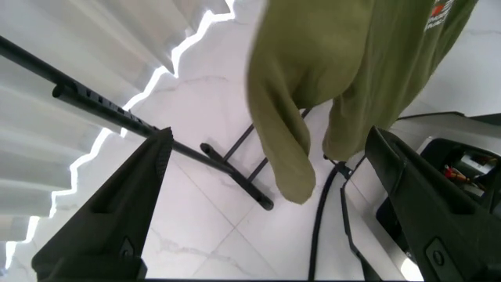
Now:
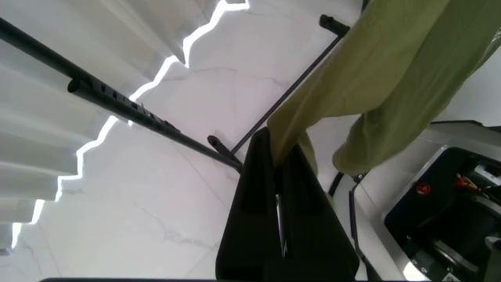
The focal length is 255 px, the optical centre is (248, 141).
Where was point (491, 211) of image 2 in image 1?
[479, 198]
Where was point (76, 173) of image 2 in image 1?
[70, 188]
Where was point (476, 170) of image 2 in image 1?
[463, 160]
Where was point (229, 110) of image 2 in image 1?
[221, 117]
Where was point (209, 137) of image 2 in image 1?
[202, 145]
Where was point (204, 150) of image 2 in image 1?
[197, 156]
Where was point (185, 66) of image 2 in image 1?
[175, 76]
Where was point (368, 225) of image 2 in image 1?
[360, 220]
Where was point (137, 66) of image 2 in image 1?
[128, 79]
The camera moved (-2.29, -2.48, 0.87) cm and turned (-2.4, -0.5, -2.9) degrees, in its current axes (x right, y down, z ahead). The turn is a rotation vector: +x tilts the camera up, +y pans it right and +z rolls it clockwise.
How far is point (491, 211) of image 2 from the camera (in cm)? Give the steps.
In image 1: (479, 198)
Lens distortion: too large to triangulate
Estimated depth ≈ 60.7 cm
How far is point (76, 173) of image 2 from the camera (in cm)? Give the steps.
In image 1: (70, 188)
Lens distortion: small
Without the rotation = (70, 188) rotated by (2.4, 0.5, 2.9) degrees = (72, 168)
Parallax in y = 168 - 173 = -5 px, too small to triangulate
Estimated depth ≈ 126.0 cm
